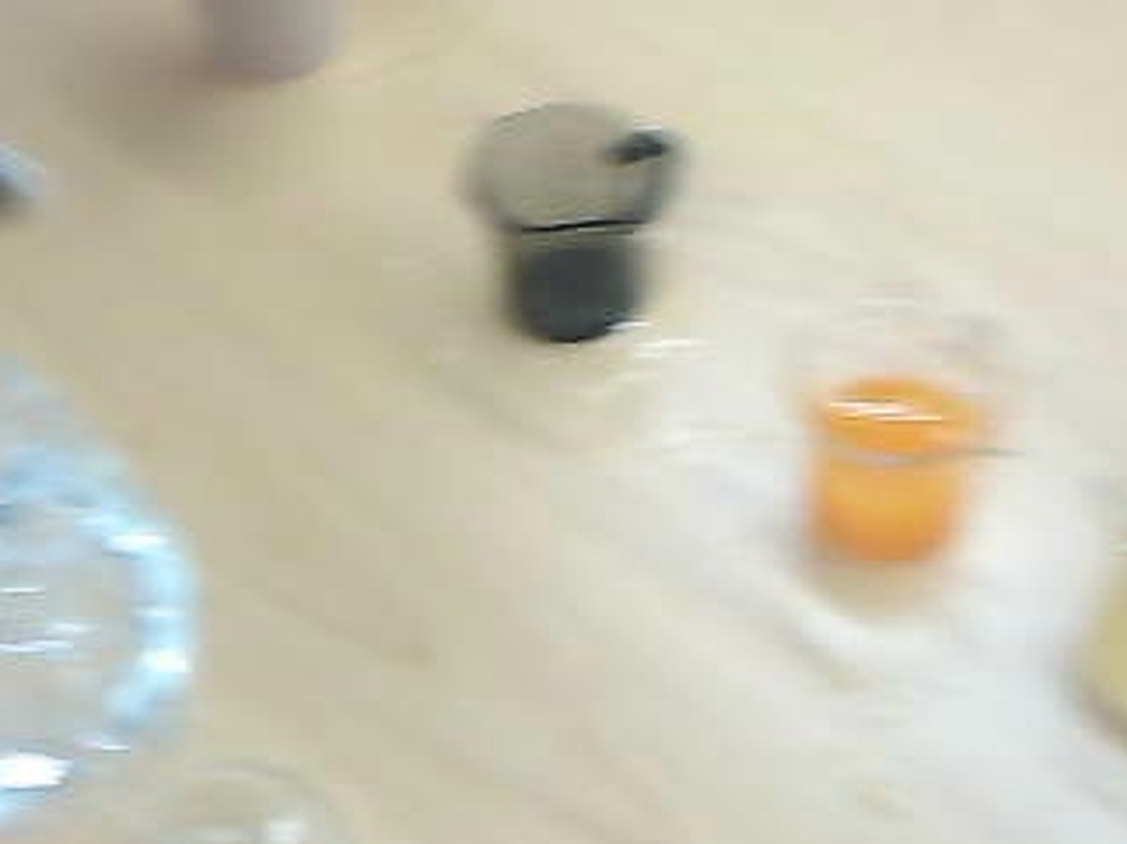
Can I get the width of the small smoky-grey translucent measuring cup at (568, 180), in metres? 0.057 metres.
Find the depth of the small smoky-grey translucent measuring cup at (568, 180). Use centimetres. 53.4 centimetres.
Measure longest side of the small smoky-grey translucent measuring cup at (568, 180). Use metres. 0.080 metres.
